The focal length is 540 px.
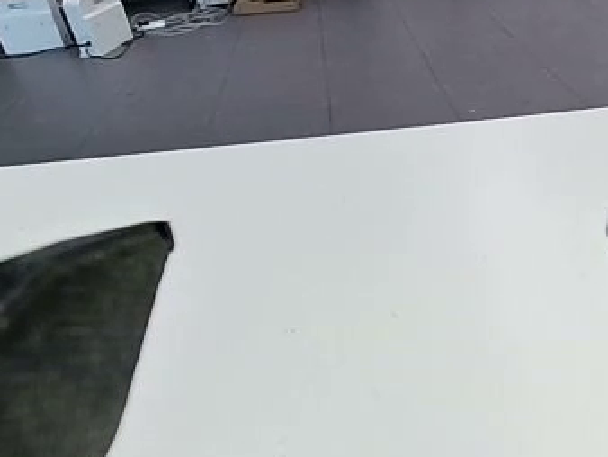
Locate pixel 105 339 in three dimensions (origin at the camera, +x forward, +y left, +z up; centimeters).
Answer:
(7.9, 2.7, -1.5)

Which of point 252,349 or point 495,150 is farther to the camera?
point 495,150

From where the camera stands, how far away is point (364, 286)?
0.298m

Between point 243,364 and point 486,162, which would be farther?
point 486,162

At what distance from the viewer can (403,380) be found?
0.245 metres

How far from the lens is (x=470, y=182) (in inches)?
14.29

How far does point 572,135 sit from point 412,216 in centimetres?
15.4

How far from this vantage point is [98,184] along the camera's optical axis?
1.455ft

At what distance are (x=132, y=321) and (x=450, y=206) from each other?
288 mm

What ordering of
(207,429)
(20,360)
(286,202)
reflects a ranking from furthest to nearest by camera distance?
1. (286,202)
2. (207,429)
3. (20,360)

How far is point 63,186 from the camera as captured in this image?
45.0 centimetres

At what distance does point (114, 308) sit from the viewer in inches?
3.24

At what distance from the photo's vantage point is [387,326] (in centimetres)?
27.3

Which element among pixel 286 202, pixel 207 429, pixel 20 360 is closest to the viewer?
pixel 20 360

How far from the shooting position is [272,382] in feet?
0.840

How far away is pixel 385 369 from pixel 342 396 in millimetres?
24

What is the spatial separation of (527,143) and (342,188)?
0.145m

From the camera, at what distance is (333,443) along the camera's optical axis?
0.745 feet

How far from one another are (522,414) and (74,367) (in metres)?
0.201

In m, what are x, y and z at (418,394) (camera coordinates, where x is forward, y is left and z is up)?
(0.238, -0.050, -0.073)

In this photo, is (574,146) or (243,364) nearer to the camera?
(243,364)

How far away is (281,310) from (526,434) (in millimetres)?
133

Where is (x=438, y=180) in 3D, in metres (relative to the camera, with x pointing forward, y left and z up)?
(0.370, -0.093, 0.033)
